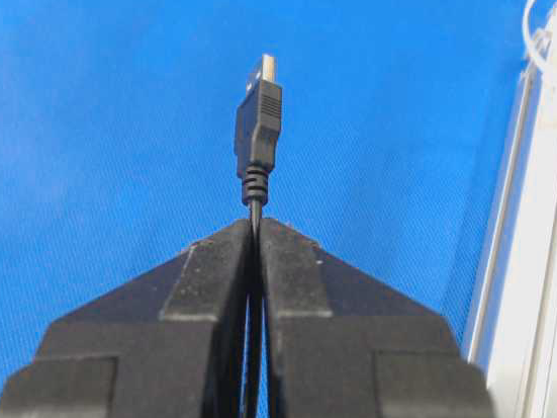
What's the distance from my viewpoint to the surface at 109,184?
a: 24.1 cm
b: 47.9 cm
=> a
From the camera's point of view, which is nearer: the surface at 524,216 or the surface at 179,69?
a: the surface at 179,69
b: the surface at 524,216
=> b
Looking at this photo, what's the depth of the surface at 533,66?
a: 128.4 cm
b: 46.3 cm
c: 77.1 cm
d: 27.8 cm
=> d
Work out how far the surface at 155,220 is from the camera's viewpoint.
a: 23.7 cm
b: 35.1 cm
=> a
Which is at a greater distance from the camera, the surface at 289,124 or the surface at 339,364?
a: the surface at 339,364
b: the surface at 289,124
=> b
Estimate, in the real 3D scene, the distance from the surface at 533,66 to the surface at 155,220.
a: 11.7 cm
b: 8.1 cm
c: 16.9 cm
=> c
